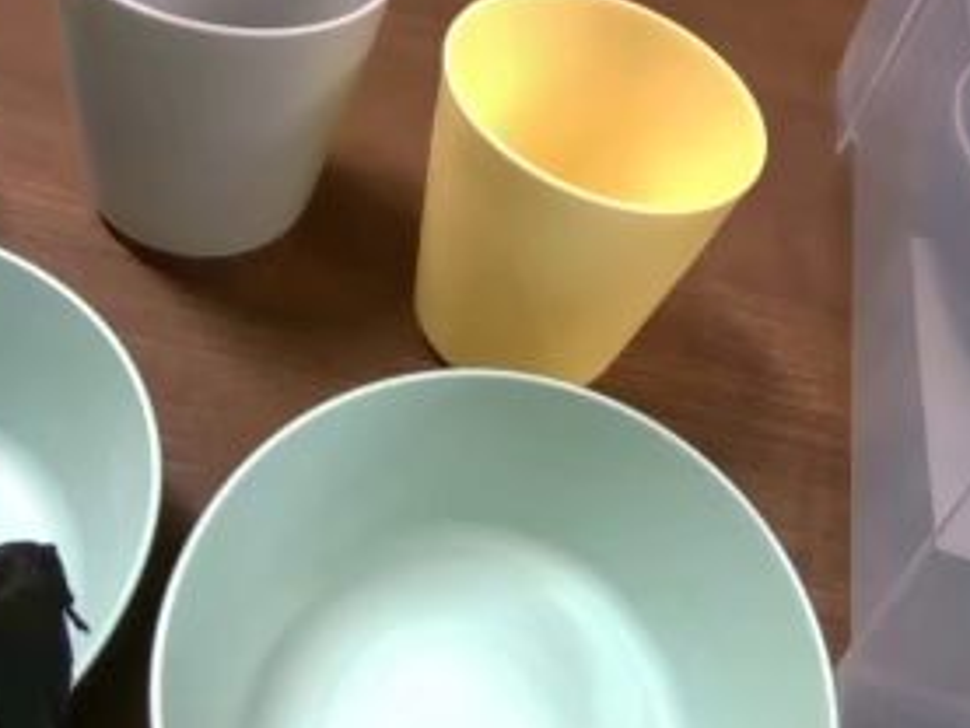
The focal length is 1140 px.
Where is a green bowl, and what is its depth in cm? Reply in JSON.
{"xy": [492, 635], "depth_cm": 24.3}
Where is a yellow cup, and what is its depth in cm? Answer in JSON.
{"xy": [600, 131], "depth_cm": 30.0}
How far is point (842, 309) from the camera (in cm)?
35.7
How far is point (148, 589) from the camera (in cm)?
22.9
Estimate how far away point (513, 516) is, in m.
0.252
